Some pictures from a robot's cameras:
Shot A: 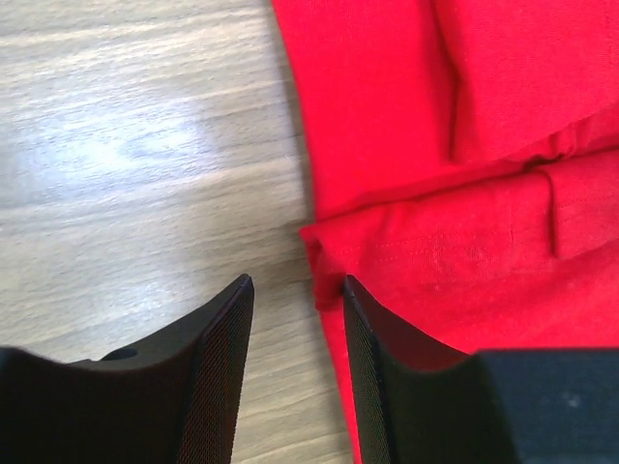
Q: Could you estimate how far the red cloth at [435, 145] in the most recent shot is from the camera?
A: 6.3 inches.
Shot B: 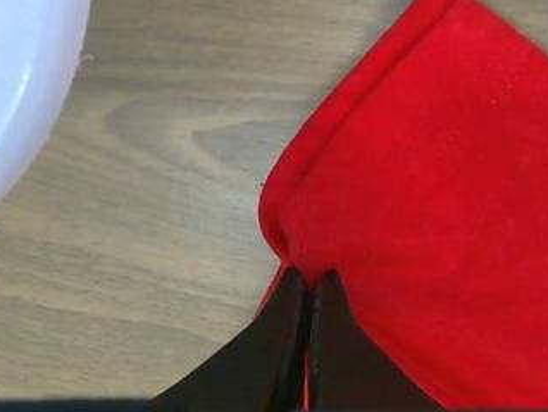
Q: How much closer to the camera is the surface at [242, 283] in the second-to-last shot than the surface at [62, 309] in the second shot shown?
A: 2.6 inches.
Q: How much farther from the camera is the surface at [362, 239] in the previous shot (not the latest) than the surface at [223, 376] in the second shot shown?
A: 2.6 inches.
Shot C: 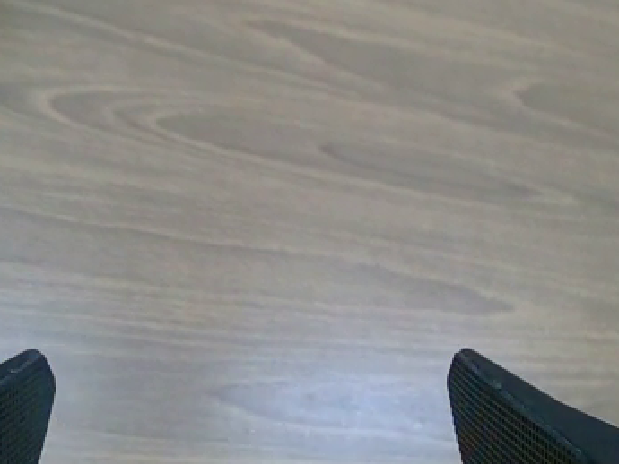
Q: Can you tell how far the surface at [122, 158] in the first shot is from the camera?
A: 5.8 inches.
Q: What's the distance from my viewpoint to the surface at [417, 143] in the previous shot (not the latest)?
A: 6.1 inches.
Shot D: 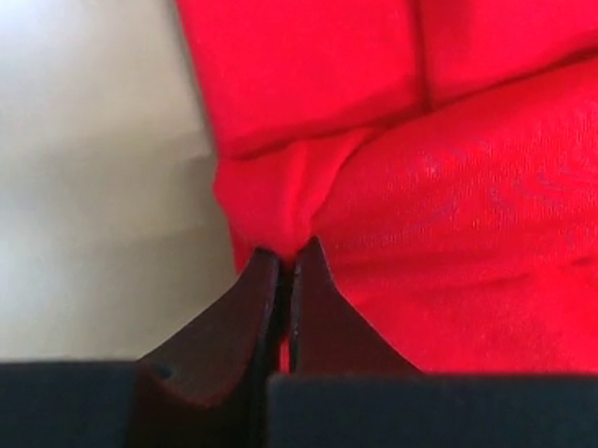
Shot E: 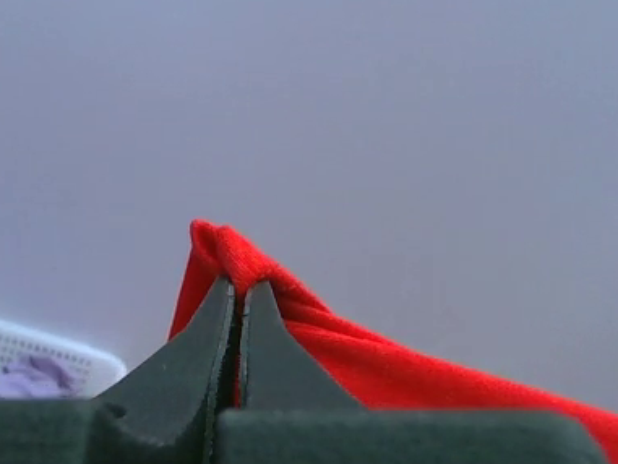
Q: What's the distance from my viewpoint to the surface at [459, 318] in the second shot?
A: 6.5 inches.
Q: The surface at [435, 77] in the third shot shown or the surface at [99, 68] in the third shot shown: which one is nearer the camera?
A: The surface at [99, 68] in the third shot shown.
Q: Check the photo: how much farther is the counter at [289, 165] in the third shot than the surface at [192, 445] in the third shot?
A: 2.8 inches.
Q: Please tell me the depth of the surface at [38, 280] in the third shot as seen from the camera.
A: 13.3 inches.
